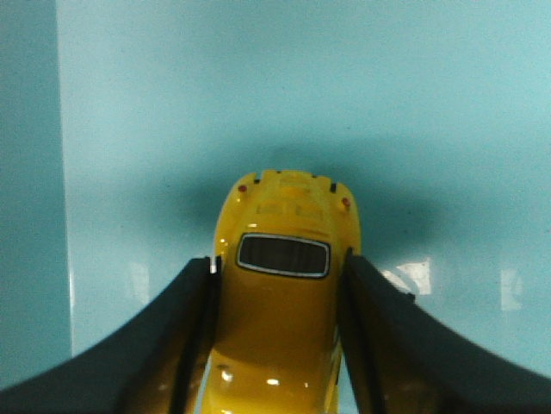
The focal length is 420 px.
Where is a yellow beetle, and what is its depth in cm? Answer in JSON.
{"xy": [283, 292], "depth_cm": 11.1}
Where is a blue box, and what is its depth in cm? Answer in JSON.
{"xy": [258, 95], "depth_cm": 16.9}
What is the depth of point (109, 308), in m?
0.178
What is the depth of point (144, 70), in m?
0.173
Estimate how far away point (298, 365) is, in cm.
11.0
